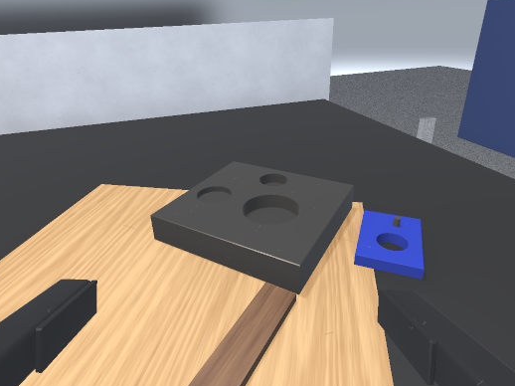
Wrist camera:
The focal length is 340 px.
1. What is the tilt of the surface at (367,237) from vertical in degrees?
90°
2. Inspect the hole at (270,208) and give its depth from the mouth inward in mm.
13 millimetres
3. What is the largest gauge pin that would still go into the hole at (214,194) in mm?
33 millimetres
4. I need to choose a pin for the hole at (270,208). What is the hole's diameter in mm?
49 millimetres
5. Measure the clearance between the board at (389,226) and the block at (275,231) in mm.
14 millimetres
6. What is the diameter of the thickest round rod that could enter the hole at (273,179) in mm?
28 millimetres
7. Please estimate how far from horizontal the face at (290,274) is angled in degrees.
90°
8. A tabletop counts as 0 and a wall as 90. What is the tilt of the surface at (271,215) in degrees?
0°
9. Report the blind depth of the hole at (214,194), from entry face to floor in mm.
5 millimetres
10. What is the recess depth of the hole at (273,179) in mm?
10 millimetres
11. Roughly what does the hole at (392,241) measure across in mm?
23 millimetres
